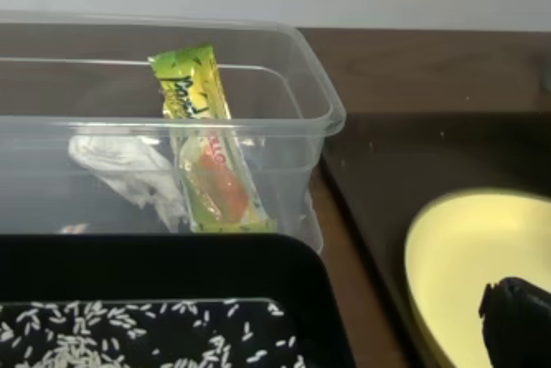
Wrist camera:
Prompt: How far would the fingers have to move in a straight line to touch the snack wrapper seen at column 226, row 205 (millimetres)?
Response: Around 196 millimetres.

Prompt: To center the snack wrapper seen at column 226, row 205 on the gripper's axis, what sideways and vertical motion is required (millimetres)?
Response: Left: 1 millimetre, then down: 97 millimetres.

